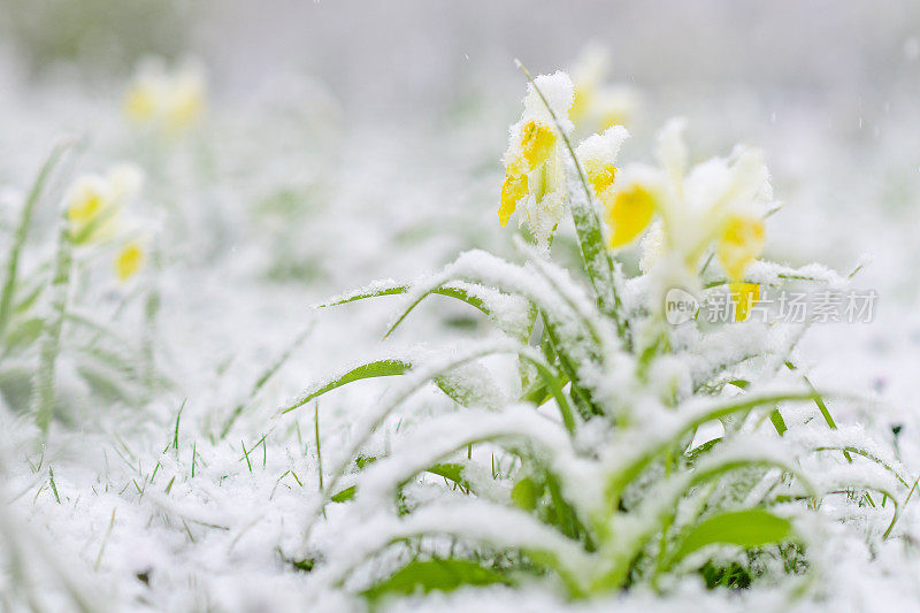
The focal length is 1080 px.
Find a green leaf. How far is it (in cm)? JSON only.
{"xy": [436, 577], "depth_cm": 46.9}
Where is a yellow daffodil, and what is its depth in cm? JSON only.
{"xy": [537, 160], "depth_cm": 53.2}
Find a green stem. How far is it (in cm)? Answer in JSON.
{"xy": [53, 332], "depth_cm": 70.7}
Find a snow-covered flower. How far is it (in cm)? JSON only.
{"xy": [694, 214], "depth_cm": 45.5}
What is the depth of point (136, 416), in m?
0.801
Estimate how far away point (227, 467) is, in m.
0.618
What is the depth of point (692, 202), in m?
0.456
